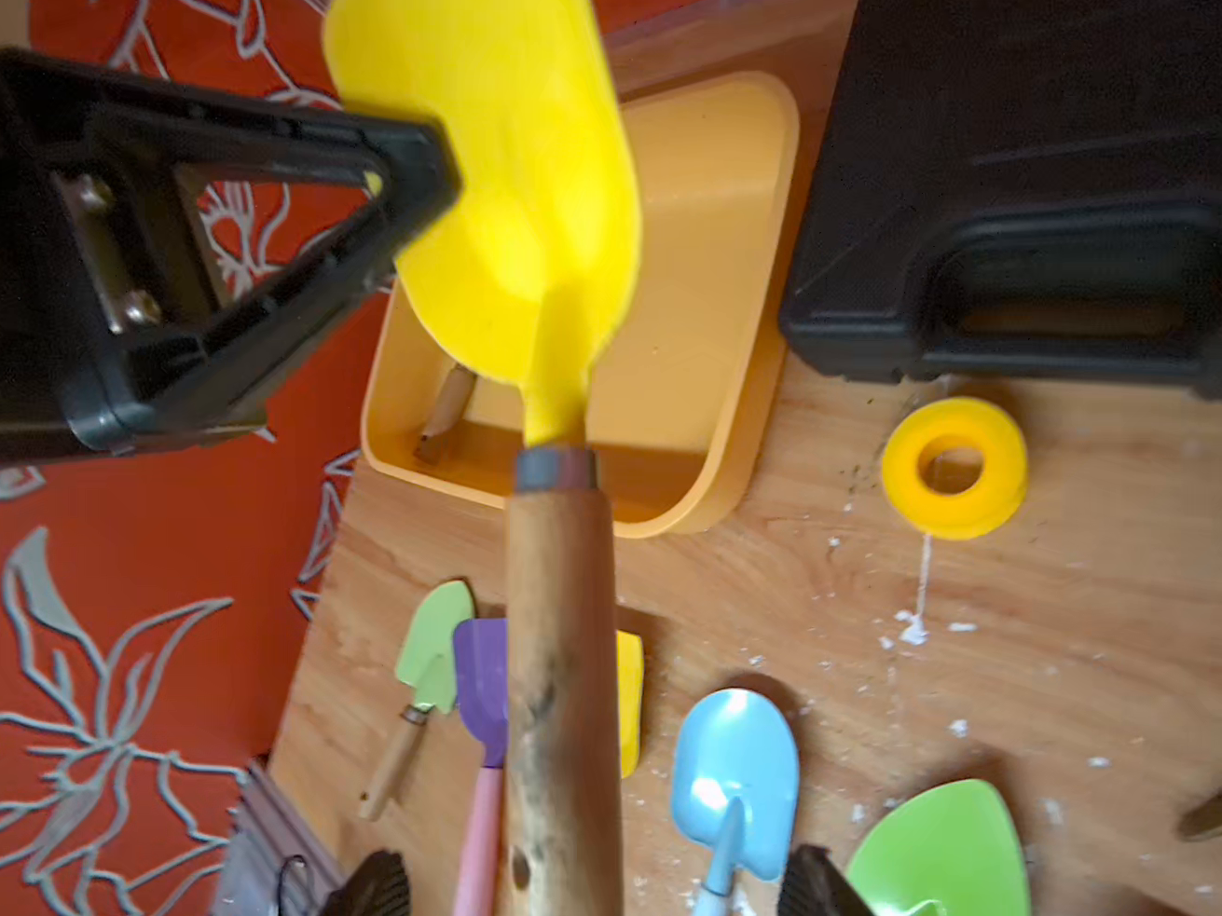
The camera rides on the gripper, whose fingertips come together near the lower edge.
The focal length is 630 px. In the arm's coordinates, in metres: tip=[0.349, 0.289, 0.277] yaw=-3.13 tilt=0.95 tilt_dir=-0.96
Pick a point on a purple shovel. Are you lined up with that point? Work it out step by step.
Purple shovel: at (480, 638)
Spot straight below the gripper: (949, 773)
Error right in the picture ≈ -0.303 m
Error up in the picture ≈ 0.074 m
Picture right, in the arm's axes = (cos(yaw), sin(yaw)) = (cos(-3.13), sin(-3.13)) = (-1.000, -0.012)
Picture up, in the arm's axes = (-sin(yaw), cos(yaw)) = (0.012, -1.000)
Move = error right · picture right + error up · picture up = -0.303 · (-1.000, -0.012) + 0.074 · (0.012, -1.000) = (0.304, -0.070) m
Target = tip + move = (0.349, 0.289) + (0.304, -0.070) = (0.653, 0.219) m
Length of the move = √(0.304² + (-0.070)²) = 0.312 m
Lined up (within 0.02 m)? 0.312 ≥ 0.02, so no
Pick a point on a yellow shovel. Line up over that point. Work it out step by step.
Yellow shovel: at (480, 56)
Spot straight below the gripper: (949, 773)
Error right in the picture ≈ -0.022 m
Error up in the picture ≈ 0.153 m
Picture right, in the arm's axes = (cos(yaw), sin(yaw)) = (cos(-3.13), sin(-3.13)) = (-1.000, -0.012)
Picture up, in the arm's axes = (-sin(yaw), cos(yaw)) = (0.012, -1.000)
Move = error right · picture right + error up · picture up = -0.022 · (-1.000, -0.012) + 0.153 · (0.012, -1.000) = (0.024, -0.153) m
Target = tip + move = (0.349, 0.289) + (0.024, -0.153) = (0.373, 0.136) m
Length of the move = √(0.024² + (-0.153)²) = 0.155 m
Lined up to begin with (within 0.02 m)? 0.155 ≥ 0.02, so no
